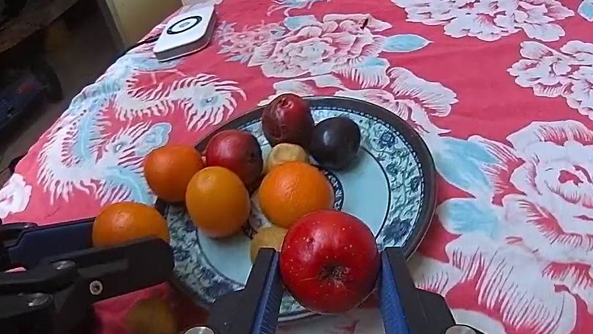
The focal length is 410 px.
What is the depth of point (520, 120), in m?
0.23
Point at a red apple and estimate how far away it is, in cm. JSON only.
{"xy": [330, 260], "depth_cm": 10.6}
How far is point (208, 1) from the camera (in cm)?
48.3
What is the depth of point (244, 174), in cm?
20.7
